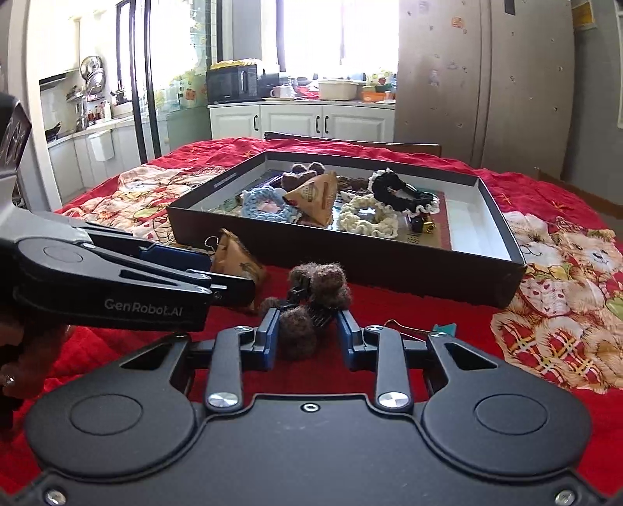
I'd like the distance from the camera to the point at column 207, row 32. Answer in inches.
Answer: Roughly 70.7 inches.
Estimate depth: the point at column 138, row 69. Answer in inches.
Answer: I'd estimate 53.4 inches.
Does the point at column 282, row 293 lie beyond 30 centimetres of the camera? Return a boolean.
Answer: False
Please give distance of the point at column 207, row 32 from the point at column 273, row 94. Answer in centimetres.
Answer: Straight line: 89.6 centimetres.
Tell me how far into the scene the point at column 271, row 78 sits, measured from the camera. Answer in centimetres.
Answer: 186.2 centimetres.
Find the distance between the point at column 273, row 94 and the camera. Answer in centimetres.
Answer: Estimated at 185.2 centimetres.
